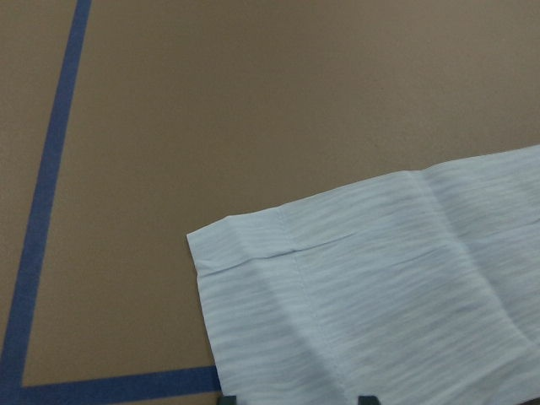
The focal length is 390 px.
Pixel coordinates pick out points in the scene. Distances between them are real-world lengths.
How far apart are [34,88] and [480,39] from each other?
31.9 centimetres

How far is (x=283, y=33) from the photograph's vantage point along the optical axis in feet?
0.934

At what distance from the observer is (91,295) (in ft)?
0.570

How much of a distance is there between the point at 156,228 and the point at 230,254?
39mm

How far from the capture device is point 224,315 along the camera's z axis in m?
0.175

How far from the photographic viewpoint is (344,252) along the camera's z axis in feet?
0.643

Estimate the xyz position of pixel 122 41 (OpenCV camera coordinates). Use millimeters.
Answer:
(-99, -110, 263)

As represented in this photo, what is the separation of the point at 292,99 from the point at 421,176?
3.64 inches

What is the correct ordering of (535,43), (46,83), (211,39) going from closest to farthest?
(46,83)
(211,39)
(535,43)

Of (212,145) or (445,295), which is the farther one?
(212,145)

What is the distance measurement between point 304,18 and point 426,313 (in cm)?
22.7

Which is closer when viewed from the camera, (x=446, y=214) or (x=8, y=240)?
(x=8, y=240)

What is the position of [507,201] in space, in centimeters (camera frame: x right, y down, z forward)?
(13.4, -0.2, 22.2)

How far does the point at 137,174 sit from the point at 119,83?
0.235ft

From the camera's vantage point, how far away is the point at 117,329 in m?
0.168

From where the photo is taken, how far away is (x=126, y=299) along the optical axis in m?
0.174

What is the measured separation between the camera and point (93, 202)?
0.650 feet

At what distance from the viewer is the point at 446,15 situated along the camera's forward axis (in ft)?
1.043

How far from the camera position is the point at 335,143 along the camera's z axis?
0.768 ft

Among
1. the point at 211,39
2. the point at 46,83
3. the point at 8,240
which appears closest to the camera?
the point at 8,240

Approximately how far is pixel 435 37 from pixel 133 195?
0.252 meters

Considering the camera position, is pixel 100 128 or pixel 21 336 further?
pixel 100 128

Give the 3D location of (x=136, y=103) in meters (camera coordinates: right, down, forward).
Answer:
(-0.080, -0.061, 0.236)
